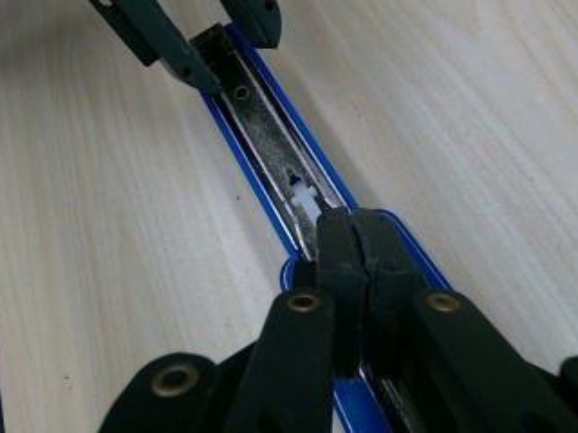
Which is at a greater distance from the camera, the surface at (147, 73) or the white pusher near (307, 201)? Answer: the surface at (147, 73)
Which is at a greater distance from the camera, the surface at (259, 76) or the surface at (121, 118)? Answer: the surface at (121, 118)
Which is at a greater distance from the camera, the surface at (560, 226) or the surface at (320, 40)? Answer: the surface at (320, 40)
